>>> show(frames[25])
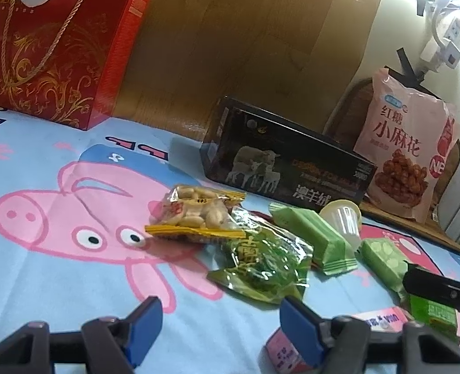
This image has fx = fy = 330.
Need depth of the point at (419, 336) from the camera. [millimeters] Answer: 76 millimeters
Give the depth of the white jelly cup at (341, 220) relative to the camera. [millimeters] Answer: 311 millimeters
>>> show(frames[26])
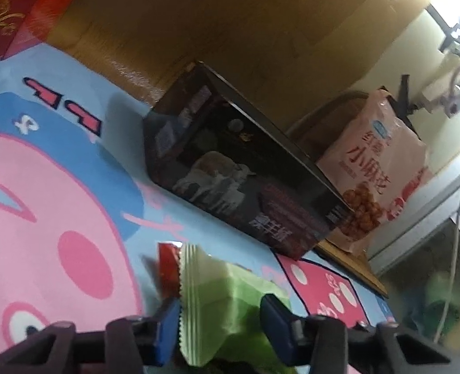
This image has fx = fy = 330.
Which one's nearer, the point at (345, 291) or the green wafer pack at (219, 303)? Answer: the green wafer pack at (219, 303)
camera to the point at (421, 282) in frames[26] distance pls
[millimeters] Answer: 660 millimeters
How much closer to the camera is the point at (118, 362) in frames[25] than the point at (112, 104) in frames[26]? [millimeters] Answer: 223 millimeters
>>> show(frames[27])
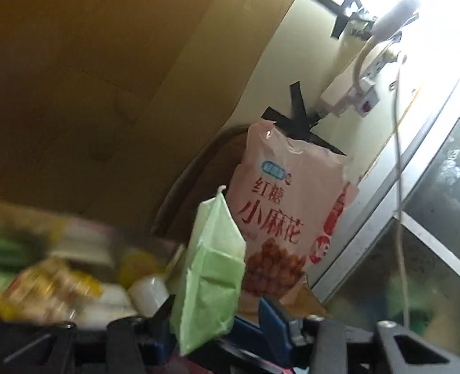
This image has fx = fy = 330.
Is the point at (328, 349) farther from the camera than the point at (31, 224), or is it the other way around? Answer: the point at (31, 224)
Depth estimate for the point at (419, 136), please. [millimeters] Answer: 609 millimeters
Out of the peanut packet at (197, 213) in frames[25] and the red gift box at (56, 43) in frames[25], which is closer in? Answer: the peanut packet
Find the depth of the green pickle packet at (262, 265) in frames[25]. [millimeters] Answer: 213 millimeters
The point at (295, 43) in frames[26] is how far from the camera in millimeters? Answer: 387 millimeters
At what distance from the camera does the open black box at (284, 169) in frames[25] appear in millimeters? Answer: 367 millimeters
